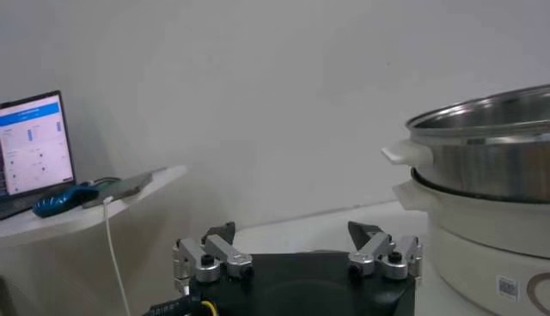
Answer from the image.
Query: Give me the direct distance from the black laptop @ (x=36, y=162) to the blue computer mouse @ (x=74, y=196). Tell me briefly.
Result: About 15.7 in.
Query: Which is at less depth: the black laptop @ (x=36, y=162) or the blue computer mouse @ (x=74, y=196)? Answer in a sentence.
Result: The blue computer mouse is nearer the lens.
